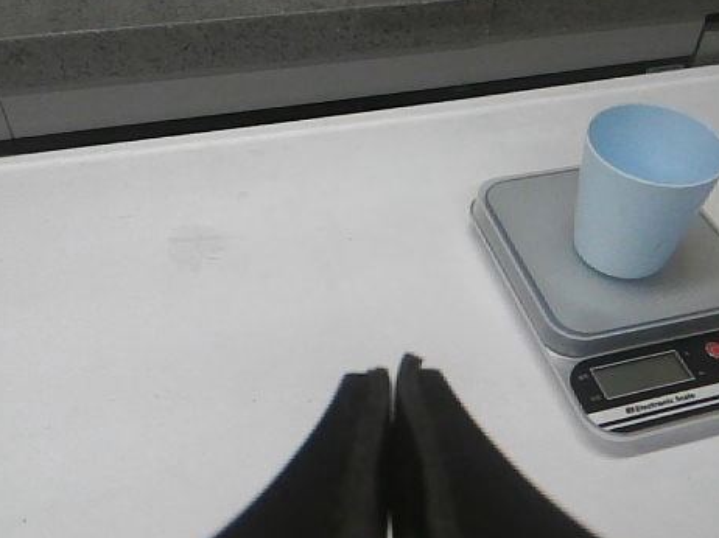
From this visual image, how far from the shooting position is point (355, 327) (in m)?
0.47

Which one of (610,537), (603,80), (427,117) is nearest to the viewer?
(610,537)

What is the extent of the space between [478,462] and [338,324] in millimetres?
387

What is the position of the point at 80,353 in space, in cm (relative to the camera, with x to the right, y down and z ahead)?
(-16.4, 5.0, 46.0)

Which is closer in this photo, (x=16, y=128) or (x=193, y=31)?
(x=193, y=31)

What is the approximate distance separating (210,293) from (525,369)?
0.666ft

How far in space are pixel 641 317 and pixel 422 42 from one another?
0.945 feet

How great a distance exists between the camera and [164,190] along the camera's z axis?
56.6cm

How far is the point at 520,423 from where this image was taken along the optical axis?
0.42 metres

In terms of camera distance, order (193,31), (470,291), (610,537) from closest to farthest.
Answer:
1. (610,537)
2. (470,291)
3. (193,31)

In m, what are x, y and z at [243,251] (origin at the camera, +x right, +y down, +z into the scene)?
(-0.078, -0.012, 0.521)

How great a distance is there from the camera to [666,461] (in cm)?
40.7

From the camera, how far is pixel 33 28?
533mm

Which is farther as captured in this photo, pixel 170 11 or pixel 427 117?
pixel 427 117

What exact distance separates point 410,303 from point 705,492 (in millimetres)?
197

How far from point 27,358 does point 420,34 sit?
0.36 m

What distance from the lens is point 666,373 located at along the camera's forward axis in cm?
42.3

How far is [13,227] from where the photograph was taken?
537 mm

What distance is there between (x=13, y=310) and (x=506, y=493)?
462 mm

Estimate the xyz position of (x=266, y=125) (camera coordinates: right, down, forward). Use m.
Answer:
(-0.076, -0.119, 0.629)

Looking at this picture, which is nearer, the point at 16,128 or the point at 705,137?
the point at 705,137

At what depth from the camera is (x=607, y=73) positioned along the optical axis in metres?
0.69

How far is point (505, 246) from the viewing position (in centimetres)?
47.5
